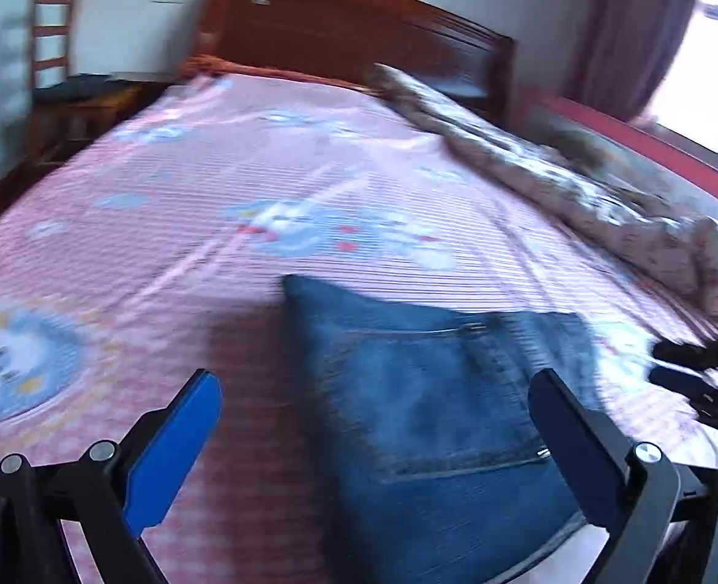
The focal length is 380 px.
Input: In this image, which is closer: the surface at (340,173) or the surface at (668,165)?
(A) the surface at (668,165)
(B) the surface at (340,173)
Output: (B)
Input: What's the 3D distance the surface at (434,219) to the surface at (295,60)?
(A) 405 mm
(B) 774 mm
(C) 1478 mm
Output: (C)
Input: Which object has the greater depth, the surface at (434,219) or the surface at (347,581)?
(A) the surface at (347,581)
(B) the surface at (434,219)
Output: (B)
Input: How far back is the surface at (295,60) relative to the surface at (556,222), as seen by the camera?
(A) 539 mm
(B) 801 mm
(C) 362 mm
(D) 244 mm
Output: (B)
